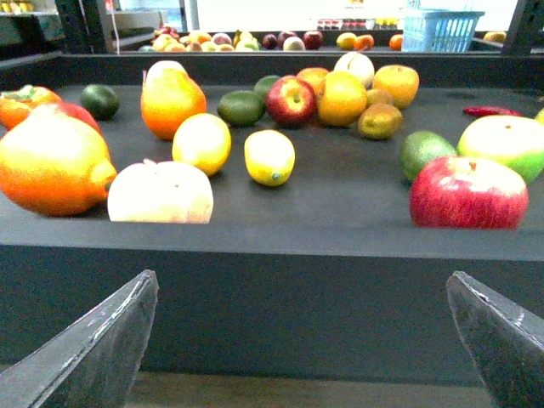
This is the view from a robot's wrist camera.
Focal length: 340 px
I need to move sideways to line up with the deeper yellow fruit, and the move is 0.087 metres to the left.
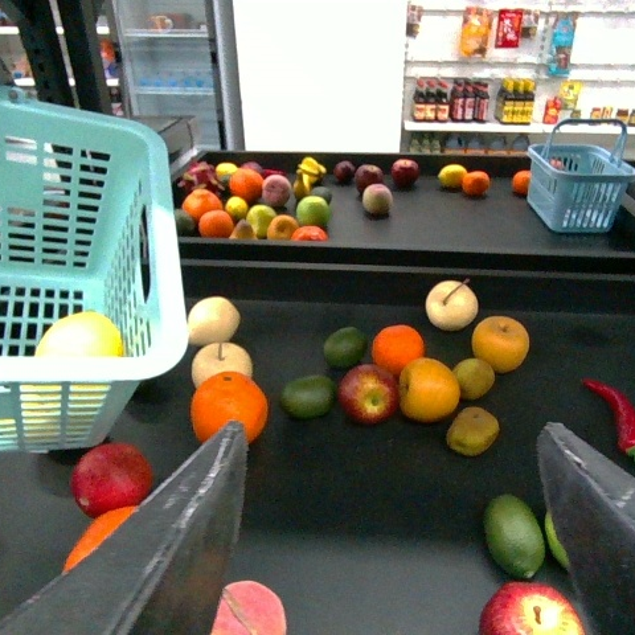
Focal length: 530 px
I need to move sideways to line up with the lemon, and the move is 0.228 metres to the left.
